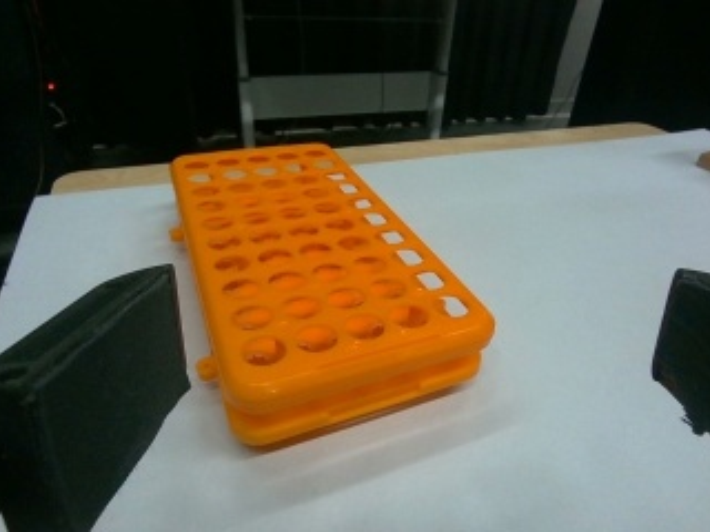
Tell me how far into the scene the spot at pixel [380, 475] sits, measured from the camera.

about 0.209 m

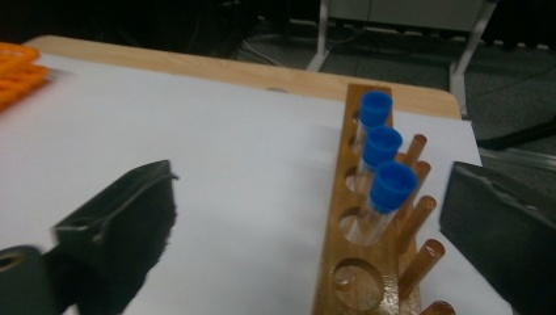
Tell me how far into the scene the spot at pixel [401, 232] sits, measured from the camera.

about 0.193 m

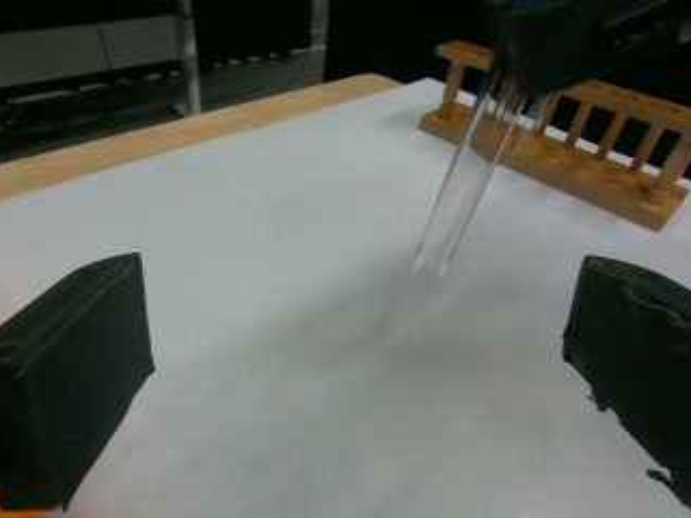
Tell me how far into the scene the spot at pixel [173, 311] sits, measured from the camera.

about 0.271 m

